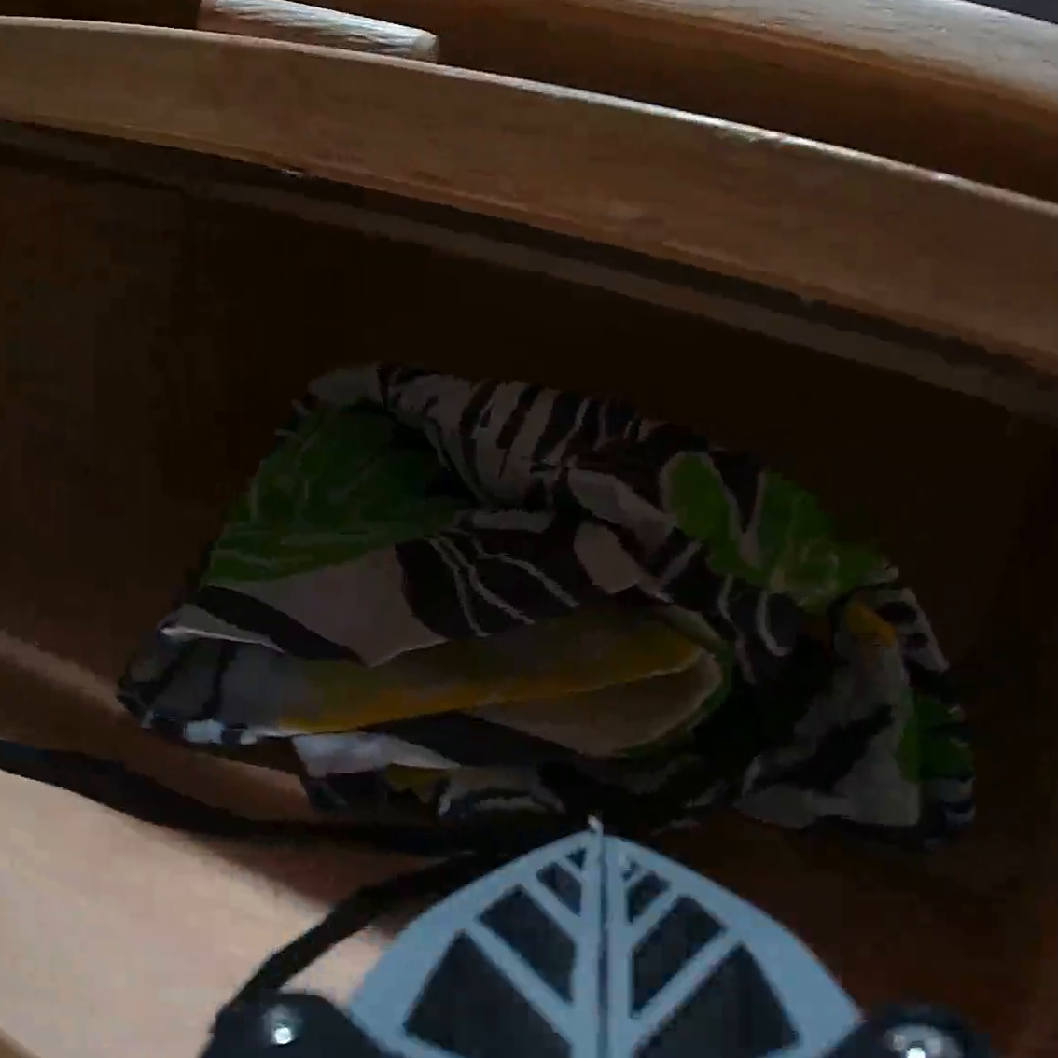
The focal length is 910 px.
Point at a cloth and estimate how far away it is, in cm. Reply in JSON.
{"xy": [489, 596], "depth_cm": 25.9}
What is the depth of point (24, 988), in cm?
15.9
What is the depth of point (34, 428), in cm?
31.6
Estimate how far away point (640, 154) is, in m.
0.124
